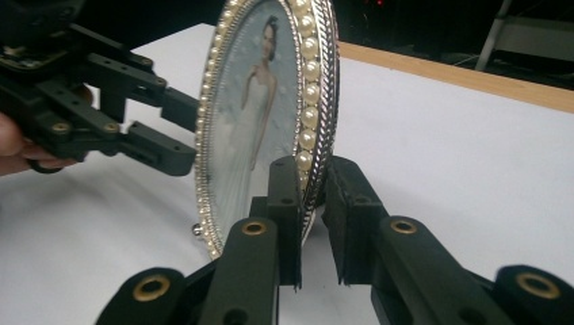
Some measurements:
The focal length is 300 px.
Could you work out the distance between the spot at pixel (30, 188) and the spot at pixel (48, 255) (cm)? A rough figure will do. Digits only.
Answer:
9
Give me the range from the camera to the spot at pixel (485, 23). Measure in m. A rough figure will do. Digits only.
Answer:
1.35
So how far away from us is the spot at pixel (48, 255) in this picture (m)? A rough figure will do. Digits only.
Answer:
0.21
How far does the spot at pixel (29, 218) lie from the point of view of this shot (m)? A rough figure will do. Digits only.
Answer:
0.24
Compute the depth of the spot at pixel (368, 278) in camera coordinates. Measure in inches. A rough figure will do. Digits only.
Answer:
3
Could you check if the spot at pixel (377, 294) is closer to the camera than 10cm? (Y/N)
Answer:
Y
